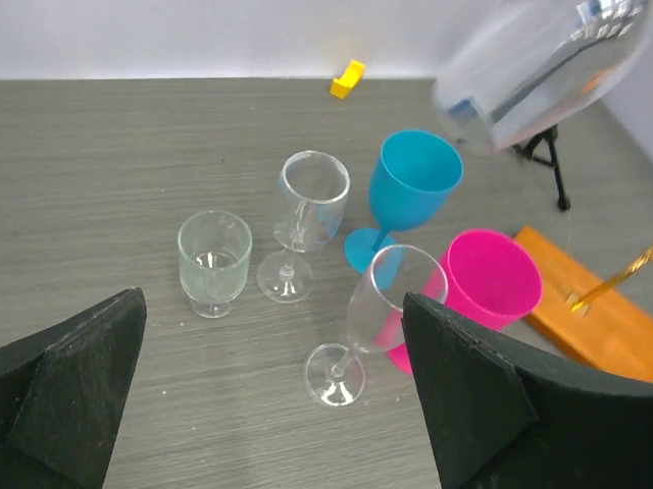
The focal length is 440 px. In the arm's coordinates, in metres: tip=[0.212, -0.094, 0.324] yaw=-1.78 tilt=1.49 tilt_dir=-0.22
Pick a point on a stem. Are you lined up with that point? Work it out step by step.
Stem: pixel (339, 369)
Spot straight below the gripper: (224, 460)
Error right in the picture ≈ 0.114 m
Error up in the picture ≈ 0.091 m
Picture right, in the arm's axes = (cos(yaw), sin(yaw)) = (cos(-1.78), sin(-1.78)) = (-0.208, -0.978)
Picture up, in the arm's axes = (-sin(yaw), cos(yaw)) = (0.978, -0.208)
Move = error right × picture right + error up × picture up = 0.114 × (-0.208, -0.978) + 0.091 × (0.978, -0.208) = (0.065, -0.130) m
Target = tip + move = (0.212, -0.094) + (0.065, -0.130) = (0.277, -0.224) m
Distance to move = √(0.065² + (-0.130)²) = 0.145 m
Lined up (within 0.02 m)? 0.145 ≥ 0.02, so no
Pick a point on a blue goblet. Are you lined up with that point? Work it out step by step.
Blue goblet: pixel (422, 157)
Spot straight below the gripper: (224, 460)
Error right in the picture ≈ 0.180 m
Error up in the picture ≈ 0.269 m
Picture right, in the arm's axes = (cos(yaw), sin(yaw)) = (cos(-1.78), sin(-1.78)) = (-0.208, -0.978)
Picture up, in the arm's axes = (-sin(yaw), cos(yaw)) = (0.978, -0.208)
Move = error right × picture right + error up × picture up = 0.180 × (-0.208, -0.978) + 0.269 × (0.978, -0.208) = (0.226, -0.232) m
Target = tip + move = (0.212, -0.094) + (0.226, -0.232) = (0.438, -0.326) m
Distance to move = √(0.226² + (-0.232)²) = 0.324 m
Lined up (within 0.02 m)? 0.324 ≥ 0.02, so no
